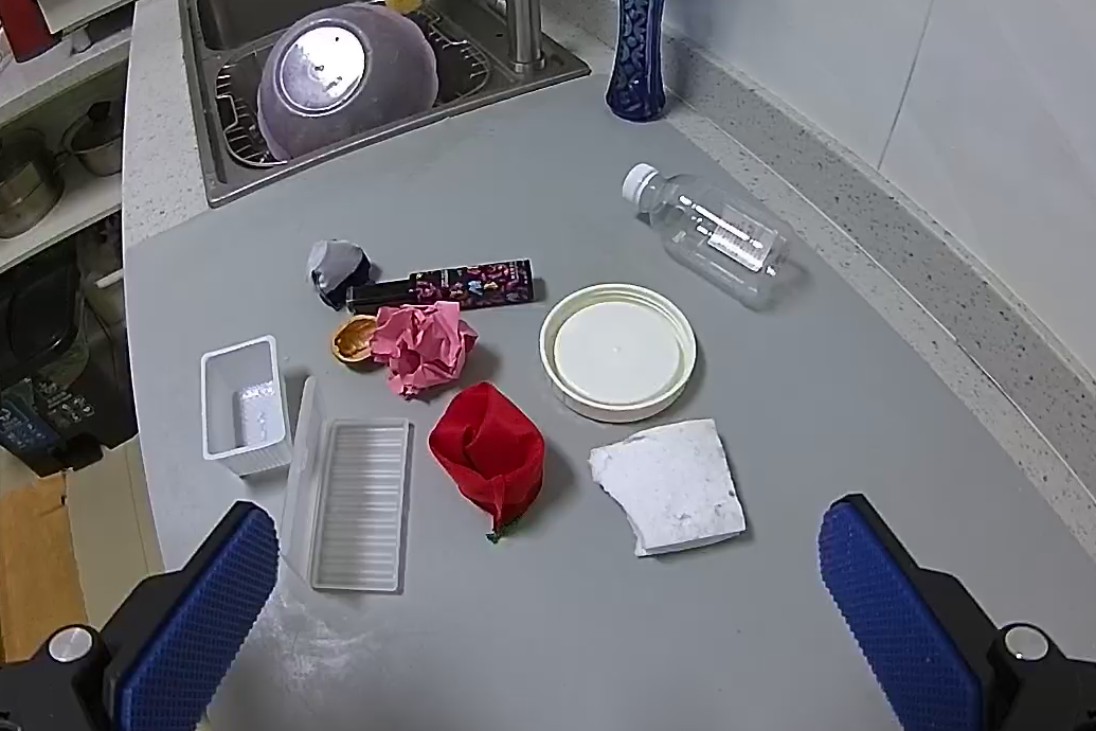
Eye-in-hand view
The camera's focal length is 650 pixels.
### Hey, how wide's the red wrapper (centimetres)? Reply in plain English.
I'd estimate 5.1 cm.

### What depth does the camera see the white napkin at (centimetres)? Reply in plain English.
It's 33.5 cm away.

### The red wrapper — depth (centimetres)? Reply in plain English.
It's about 32.2 cm away.

